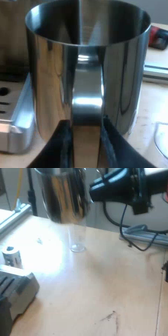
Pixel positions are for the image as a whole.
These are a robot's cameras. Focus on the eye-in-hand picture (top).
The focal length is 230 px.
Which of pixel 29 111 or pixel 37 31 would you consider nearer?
pixel 37 31

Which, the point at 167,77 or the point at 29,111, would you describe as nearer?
the point at 29,111

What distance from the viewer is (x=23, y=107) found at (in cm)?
33.2

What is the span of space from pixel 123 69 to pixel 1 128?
22.8 cm

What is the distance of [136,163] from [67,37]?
0.139 m

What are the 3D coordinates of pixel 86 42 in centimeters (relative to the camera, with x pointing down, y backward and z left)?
(-3.6, -19.3, -0.2)

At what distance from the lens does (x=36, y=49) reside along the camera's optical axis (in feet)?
0.430

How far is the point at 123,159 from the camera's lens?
7.0cm

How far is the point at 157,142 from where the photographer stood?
0.249m

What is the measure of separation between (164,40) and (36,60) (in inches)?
19.59

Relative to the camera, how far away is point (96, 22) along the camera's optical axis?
0.613ft

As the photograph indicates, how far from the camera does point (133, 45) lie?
0.416 feet

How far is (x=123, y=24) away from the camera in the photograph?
0.179 meters

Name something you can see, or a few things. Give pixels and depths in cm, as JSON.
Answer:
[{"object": "mug", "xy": [51, 80], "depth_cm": 13.6}]

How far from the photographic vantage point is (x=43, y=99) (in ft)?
0.492

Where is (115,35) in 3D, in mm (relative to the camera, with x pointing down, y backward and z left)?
(-39, -185, -26)

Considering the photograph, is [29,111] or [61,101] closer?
[61,101]

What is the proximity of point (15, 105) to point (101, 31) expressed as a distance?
0.641ft
